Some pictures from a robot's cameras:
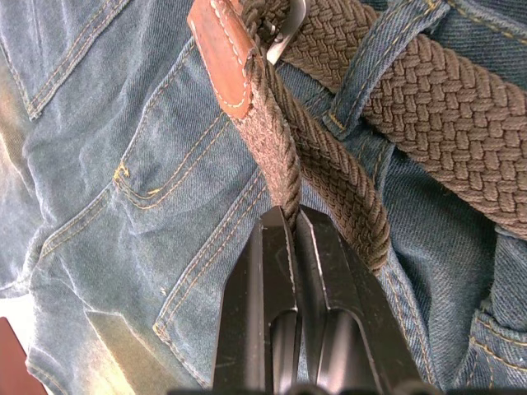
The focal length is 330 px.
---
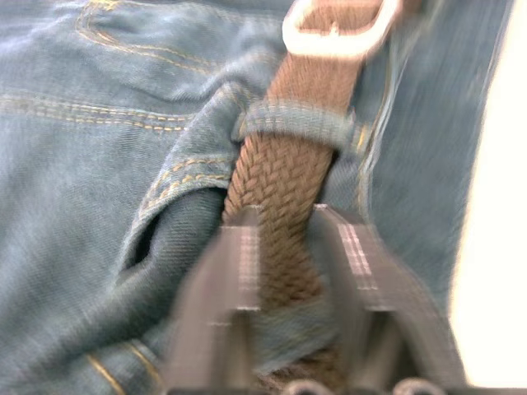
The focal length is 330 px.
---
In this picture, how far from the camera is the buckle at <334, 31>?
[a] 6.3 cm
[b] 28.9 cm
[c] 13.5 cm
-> [c] 13.5 cm
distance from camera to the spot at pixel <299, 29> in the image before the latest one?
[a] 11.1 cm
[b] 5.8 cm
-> [a] 11.1 cm
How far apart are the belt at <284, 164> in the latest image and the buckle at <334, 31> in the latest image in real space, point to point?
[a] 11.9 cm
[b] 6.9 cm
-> [b] 6.9 cm
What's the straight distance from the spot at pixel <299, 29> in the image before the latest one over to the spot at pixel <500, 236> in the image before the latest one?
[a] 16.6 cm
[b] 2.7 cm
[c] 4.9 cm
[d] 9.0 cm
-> [d] 9.0 cm
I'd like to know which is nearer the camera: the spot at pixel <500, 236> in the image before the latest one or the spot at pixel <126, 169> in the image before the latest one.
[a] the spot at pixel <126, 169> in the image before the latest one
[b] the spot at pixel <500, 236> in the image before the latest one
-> [b] the spot at pixel <500, 236> in the image before the latest one
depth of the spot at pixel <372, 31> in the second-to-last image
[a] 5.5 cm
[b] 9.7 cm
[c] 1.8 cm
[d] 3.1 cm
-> [b] 9.7 cm
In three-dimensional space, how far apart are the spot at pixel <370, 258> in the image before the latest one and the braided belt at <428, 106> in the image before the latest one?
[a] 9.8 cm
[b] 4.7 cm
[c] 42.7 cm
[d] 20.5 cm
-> [b] 4.7 cm
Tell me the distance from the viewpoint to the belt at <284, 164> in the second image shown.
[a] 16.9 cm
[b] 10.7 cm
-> [b] 10.7 cm
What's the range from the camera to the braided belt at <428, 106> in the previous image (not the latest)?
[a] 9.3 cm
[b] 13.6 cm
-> [a] 9.3 cm
